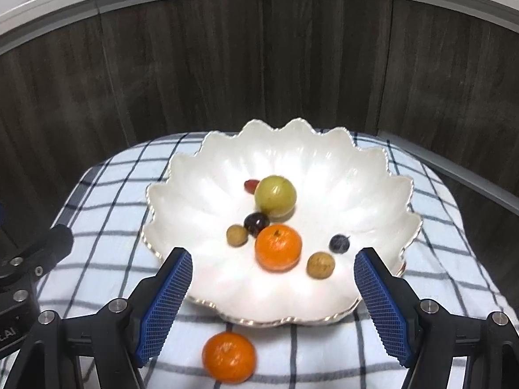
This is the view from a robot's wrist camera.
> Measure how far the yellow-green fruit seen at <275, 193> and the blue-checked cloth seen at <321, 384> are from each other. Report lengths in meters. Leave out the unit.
0.198
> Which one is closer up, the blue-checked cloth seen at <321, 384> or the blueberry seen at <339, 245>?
blue-checked cloth
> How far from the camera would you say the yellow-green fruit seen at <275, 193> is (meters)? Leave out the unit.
0.293
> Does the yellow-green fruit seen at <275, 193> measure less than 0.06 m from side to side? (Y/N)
Y
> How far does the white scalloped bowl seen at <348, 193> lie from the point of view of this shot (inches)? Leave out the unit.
13.1
